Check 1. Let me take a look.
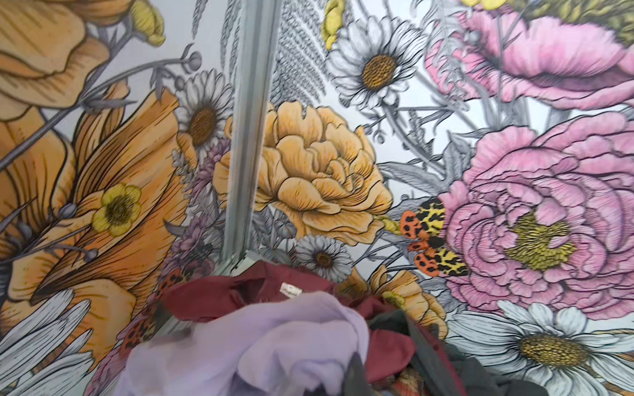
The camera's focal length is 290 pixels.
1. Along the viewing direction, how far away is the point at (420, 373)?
Roughly 400 mm.
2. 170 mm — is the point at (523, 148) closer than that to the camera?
no
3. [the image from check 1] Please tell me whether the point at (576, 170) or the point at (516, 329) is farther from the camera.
I think the point at (516, 329).
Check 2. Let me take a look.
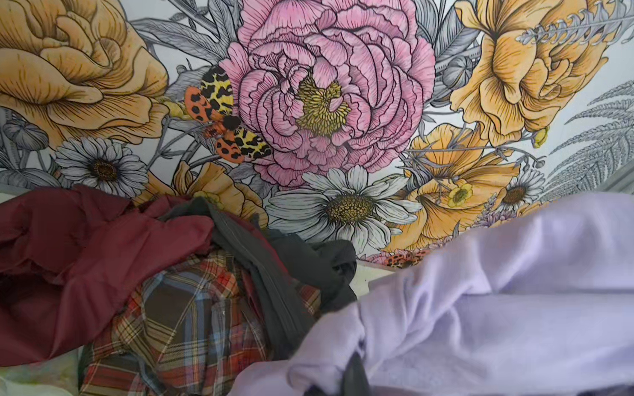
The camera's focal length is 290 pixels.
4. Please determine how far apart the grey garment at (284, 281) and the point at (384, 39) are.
I'd say 361 mm.
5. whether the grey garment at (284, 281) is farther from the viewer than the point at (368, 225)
no
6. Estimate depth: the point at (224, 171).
544 mm or so.
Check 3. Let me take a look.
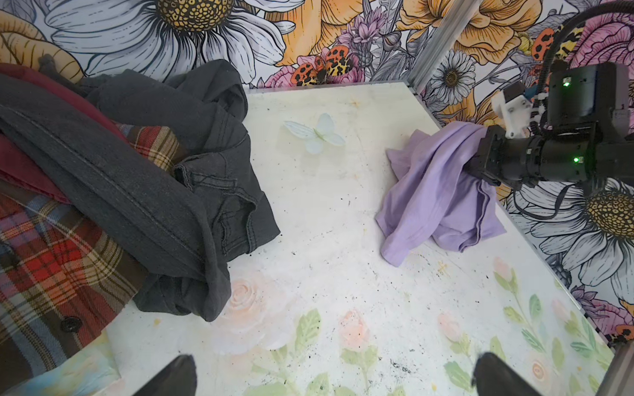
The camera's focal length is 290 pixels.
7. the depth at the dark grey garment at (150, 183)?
Maybe 256 mm.
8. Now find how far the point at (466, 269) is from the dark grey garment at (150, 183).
approx 483 mm
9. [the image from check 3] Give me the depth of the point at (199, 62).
496 mm or so.
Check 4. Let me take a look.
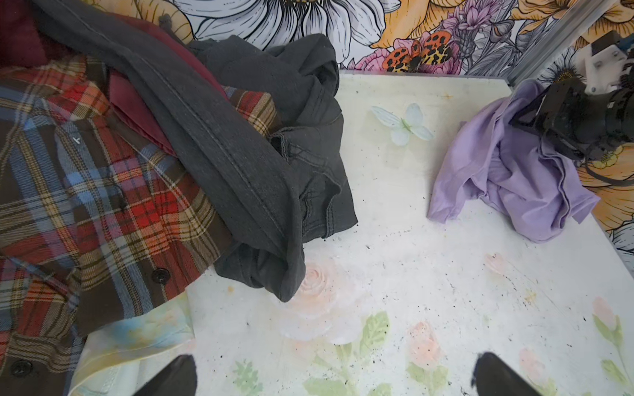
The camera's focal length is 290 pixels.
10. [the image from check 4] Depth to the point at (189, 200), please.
Its depth is about 240 mm.
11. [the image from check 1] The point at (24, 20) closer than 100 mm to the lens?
no
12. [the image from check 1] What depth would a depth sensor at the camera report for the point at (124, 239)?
Close to 363 mm.
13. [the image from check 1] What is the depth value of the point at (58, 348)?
337 mm from the camera.
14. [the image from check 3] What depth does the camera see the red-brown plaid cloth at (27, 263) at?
231 mm.
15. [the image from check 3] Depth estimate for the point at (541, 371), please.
I'd estimate 423 mm.
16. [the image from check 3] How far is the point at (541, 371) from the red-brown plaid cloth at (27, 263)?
I get 641 mm.
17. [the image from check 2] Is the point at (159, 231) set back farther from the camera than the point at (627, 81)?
no
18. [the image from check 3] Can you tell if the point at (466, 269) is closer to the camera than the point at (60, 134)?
no
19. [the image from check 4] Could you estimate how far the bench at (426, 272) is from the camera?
375 mm.
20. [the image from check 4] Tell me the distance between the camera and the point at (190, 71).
About 280 mm from the camera.
